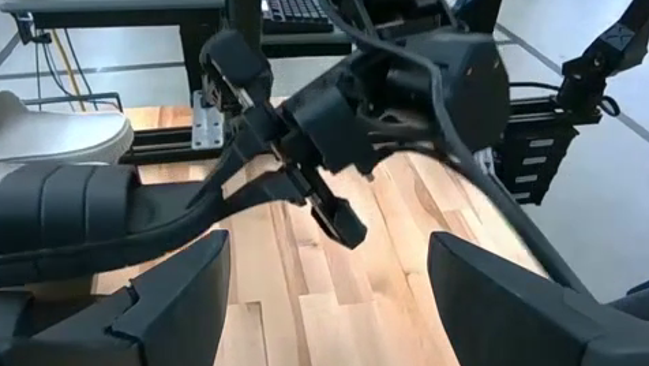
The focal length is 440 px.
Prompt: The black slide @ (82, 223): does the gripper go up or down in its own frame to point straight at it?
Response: You'd move down.

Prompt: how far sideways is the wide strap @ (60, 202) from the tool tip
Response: 16.8 centimeters to the left, approximately.

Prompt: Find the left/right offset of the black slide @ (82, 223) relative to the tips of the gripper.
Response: It comes to 15.4 centimeters to the left.

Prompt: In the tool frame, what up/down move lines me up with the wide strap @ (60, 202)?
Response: Go 6.7 centimeters down.

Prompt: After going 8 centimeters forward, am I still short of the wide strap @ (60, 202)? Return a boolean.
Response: True

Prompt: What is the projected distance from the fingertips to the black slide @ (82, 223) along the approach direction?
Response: Close to 17.5 centimeters.

